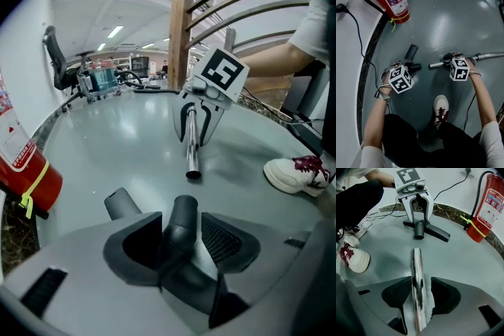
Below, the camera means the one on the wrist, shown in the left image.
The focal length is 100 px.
Query: What's the depth to the spot at (x=117, y=133)?
a) 98.4 cm
b) 35.3 cm
c) 164.2 cm
d) 59.0 cm
Result: b
Query: Find the distance between the spot at (x=200, y=184) and the spot at (x=135, y=149).
a) 94.3 cm
b) 9.4 cm
c) 20.3 cm
d) 43.7 cm
Result: c
Query: Using depth, how far is the spot at (x=147, y=140) from the spot at (x=117, y=133)?
a) 22.6 cm
b) 14.3 cm
Result: b
